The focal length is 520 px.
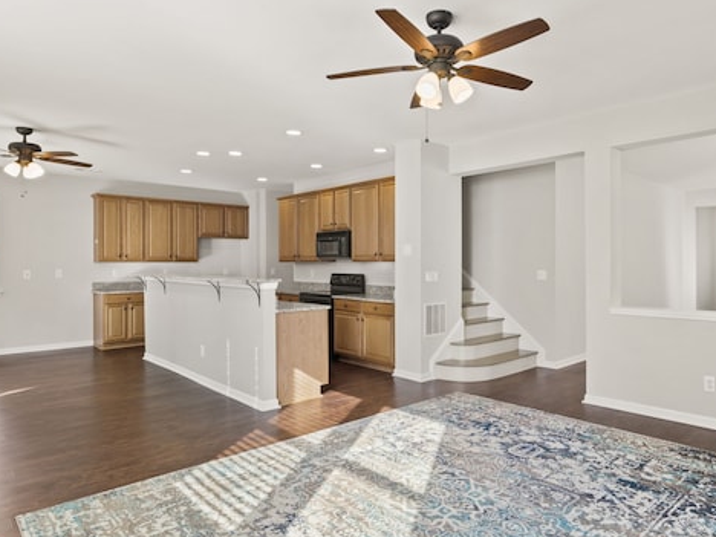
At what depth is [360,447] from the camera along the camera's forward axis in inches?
141

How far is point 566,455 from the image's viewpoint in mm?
3346

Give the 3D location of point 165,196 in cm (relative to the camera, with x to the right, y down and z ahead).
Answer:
(-316, -121, 890)

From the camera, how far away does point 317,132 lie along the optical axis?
5235 mm

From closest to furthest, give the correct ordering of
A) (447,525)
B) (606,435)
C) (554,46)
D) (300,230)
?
(447,525) → (554,46) → (606,435) → (300,230)

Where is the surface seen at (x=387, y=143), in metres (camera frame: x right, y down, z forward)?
(0.34, -1.39, 5.70)

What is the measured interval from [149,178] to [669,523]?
313 inches

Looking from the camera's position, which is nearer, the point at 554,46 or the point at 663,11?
the point at 663,11

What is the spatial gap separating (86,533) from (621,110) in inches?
180

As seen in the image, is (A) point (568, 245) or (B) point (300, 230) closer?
(A) point (568, 245)

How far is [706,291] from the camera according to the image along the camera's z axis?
29.9 ft

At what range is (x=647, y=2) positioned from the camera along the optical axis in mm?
2466

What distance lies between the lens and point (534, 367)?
20.1 feet

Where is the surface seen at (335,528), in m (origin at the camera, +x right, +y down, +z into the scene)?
(-0.10, 1.22, 2.54)

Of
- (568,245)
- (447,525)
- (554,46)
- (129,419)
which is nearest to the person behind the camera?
(447,525)

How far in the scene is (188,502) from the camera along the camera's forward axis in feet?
9.37

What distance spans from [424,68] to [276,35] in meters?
0.88

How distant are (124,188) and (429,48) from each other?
279 inches

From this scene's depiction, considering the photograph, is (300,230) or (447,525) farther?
(300,230)

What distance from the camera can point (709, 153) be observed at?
18.9 feet

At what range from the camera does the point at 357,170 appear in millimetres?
7329

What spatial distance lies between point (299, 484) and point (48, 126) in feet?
13.8

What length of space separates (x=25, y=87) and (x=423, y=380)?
4.32 meters
